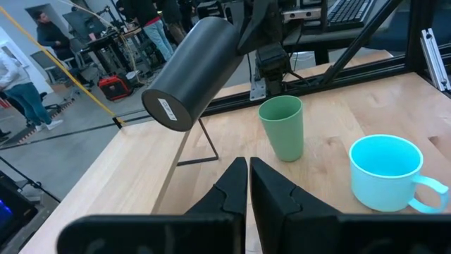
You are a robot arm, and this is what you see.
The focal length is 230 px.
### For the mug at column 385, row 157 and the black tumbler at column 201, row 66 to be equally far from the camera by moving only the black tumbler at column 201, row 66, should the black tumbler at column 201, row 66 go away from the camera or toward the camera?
away from the camera

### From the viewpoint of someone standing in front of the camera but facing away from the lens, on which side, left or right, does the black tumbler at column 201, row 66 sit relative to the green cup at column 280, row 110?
left

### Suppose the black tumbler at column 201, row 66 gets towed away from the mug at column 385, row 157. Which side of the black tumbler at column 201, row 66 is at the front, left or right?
left

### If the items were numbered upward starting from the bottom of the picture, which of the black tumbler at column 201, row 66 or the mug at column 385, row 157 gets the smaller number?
the mug

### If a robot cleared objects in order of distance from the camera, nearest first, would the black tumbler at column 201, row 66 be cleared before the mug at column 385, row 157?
yes

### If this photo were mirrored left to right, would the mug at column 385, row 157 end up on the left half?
yes

